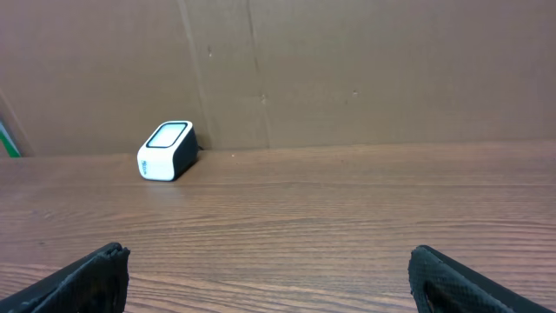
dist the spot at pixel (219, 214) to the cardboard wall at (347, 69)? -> About 37.1 cm.
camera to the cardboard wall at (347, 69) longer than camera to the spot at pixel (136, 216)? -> Yes.
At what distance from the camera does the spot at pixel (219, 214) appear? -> About 44.9 cm.
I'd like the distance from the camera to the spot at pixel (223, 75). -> About 62.1 cm.
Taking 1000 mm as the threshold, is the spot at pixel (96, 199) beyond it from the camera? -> No.
